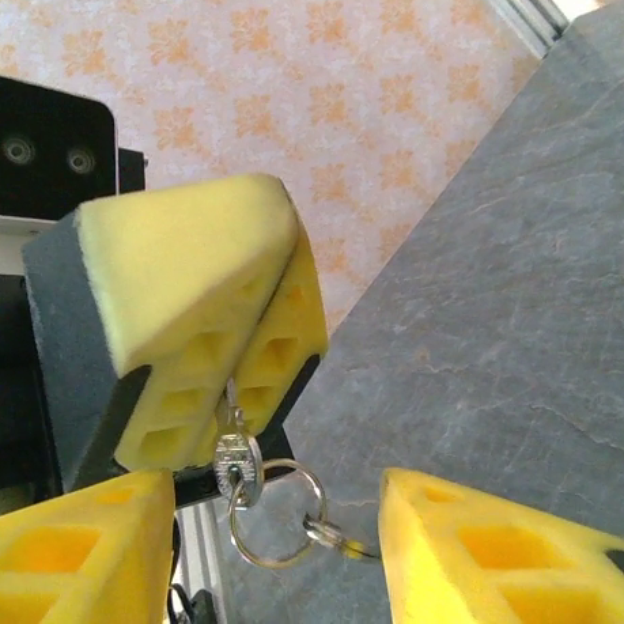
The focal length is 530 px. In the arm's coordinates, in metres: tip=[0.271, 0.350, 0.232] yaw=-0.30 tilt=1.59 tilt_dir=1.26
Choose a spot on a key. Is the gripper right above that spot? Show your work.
Key: pixel (235, 461)
Going straight down, the gripper lands at: (278, 493)
Offset right in the image ≈ -0.017 m
Offset up in the image ≈ 0.023 m
Image right, in the arm's axes = (cos(yaw), sin(yaw)) = (cos(-0.30), sin(-0.30)) = (0.955, -0.296)
Image up, in the arm's axes = (-sin(yaw), cos(yaw)) = (0.296, 0.955)
Move = offset right × image right + offset up × image up = -0.017 × (0.955, -0.296) + 0.023 × (0.296, 0.955) = (-0.009, 0.027) m
New position = tip + move = (0.271, 0.350) + (-0.009, 0.027) = (0.262, 0.377) m
Length of the move = √((-0.009)² + 0.027²) = 0.028 m
Lined up (within 0.02 m)? 0.028 ≥ 0.02, so no
